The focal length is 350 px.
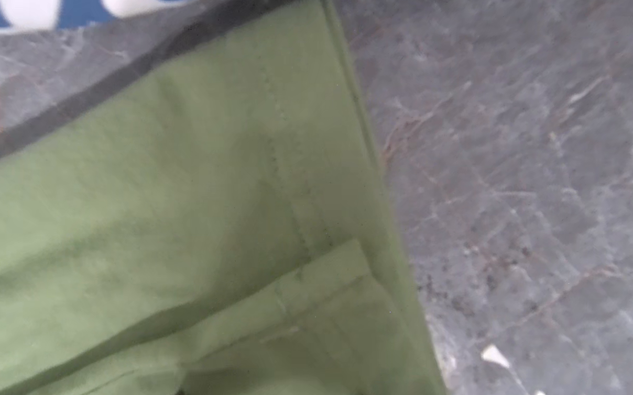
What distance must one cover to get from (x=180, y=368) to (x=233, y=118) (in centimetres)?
6.7

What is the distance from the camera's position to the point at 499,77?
0.10m

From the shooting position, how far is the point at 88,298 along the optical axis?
0.303ft

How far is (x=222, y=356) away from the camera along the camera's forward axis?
95mm

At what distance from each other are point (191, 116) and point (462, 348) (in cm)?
9.6

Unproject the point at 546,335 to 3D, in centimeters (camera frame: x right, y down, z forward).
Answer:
(6.2, 3.5, 10.4)

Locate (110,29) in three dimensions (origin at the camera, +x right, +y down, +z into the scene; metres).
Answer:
(-0.055, -0.042, 0.090)

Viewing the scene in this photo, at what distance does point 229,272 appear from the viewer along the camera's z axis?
9.4cm

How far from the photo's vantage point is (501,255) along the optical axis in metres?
0.10

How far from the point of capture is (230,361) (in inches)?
3.74

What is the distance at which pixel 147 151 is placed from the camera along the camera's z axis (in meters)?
0.09

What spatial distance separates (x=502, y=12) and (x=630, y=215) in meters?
0.06

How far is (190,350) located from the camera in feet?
0.31

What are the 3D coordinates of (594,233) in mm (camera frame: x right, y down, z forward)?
(71, 9, 101)

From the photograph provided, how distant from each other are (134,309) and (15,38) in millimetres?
77

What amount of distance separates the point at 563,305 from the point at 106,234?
0.412 ft

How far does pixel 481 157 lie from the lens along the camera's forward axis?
0.10m

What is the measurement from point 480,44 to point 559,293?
6.5 centimetres
